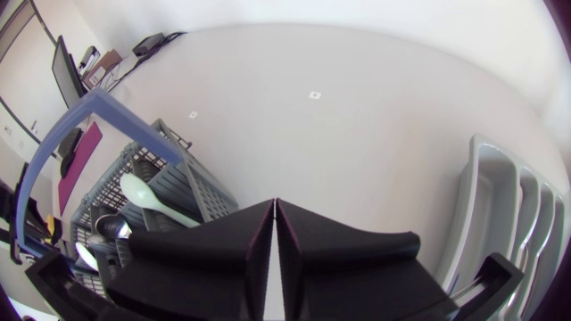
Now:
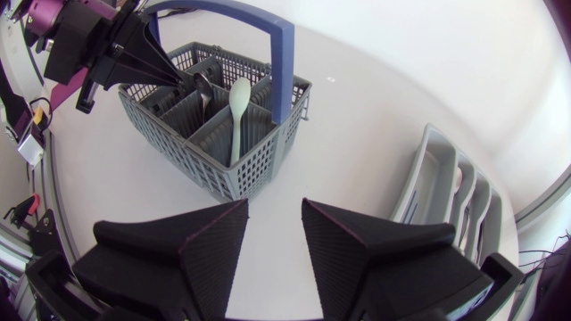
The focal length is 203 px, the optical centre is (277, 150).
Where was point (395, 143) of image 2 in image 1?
[428, 178]
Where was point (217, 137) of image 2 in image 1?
hidden
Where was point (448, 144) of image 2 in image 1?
[505, 160]
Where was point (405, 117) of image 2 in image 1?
[436, 116]
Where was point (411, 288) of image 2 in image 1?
on the gripper
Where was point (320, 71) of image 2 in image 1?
[299, 86]
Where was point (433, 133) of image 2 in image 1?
[484, 148]
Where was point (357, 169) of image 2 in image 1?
hidden
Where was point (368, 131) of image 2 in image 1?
[384, 175]
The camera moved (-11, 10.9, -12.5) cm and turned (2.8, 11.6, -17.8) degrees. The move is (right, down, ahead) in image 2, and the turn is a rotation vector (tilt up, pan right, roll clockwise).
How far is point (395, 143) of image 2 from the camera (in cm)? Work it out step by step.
In image 1: (428, 178)
Lens distortion: too large to triangulate
Estimated depth: about 35.4 cm
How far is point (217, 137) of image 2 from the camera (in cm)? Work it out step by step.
In image 1: hidden, so can't triangulate
Estimated depth: about 20.4 cm
